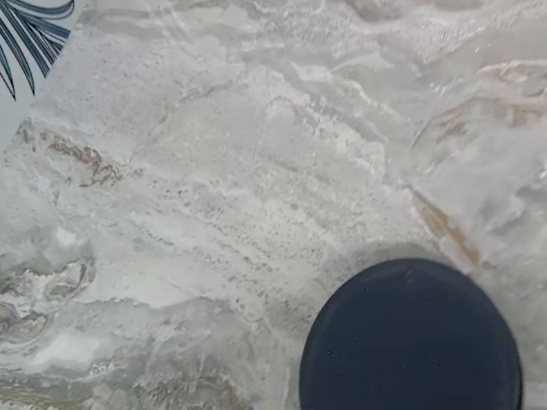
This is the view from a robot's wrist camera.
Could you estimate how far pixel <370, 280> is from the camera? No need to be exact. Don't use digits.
eighteen centimetres
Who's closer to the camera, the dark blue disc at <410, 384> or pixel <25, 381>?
the dark blue disc at <410, 384>
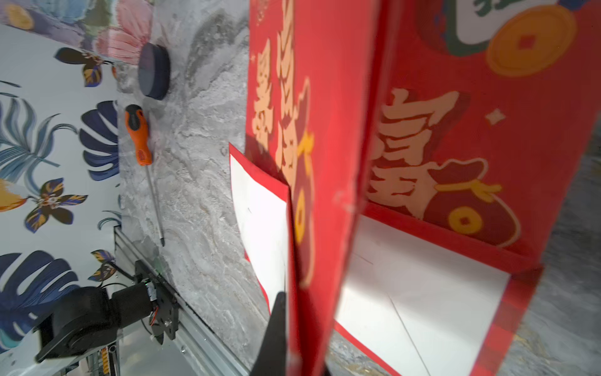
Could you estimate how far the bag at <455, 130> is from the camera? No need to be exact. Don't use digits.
twelve centimetres
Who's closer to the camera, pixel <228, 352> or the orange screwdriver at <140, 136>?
pixel <228, 352>
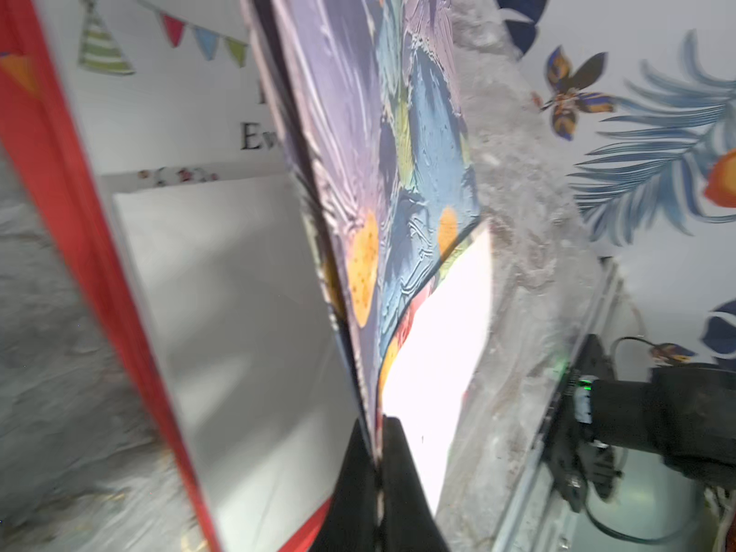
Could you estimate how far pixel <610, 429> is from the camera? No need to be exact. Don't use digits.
thirty-two centimetres
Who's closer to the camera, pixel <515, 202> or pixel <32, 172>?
pixel <32, 172>
